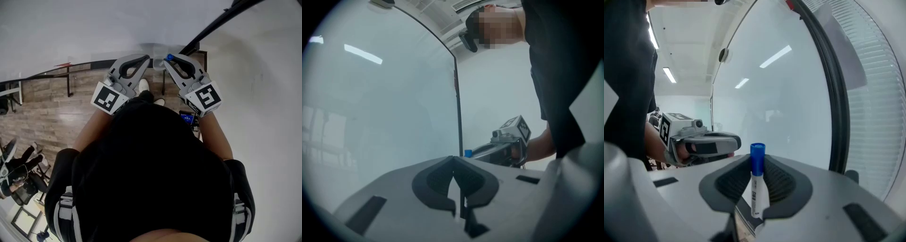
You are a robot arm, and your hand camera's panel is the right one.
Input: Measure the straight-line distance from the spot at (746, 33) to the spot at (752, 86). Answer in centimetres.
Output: Roughly 24.6 centimetres in a straight line.
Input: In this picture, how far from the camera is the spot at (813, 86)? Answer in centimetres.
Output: The depth is 10.0 centimetres.
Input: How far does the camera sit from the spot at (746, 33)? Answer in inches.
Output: It's 9.5 inches away.
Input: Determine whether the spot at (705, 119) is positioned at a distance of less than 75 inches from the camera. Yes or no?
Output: No.
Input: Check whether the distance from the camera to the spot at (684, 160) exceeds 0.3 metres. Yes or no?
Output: No.
